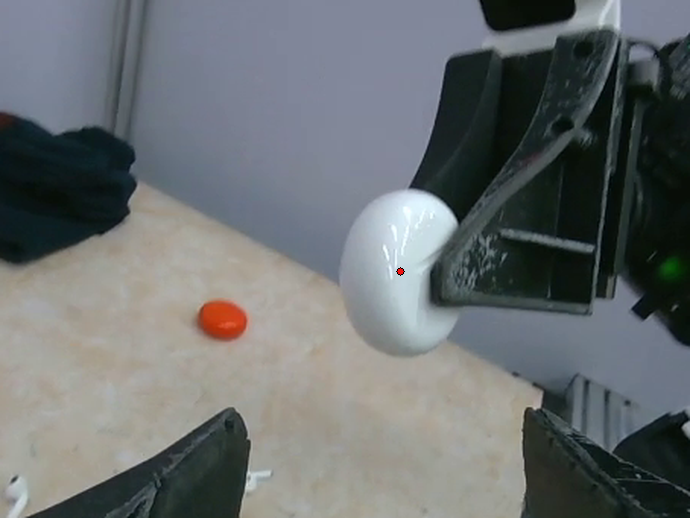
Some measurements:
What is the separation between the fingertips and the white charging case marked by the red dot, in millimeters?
41 mm.
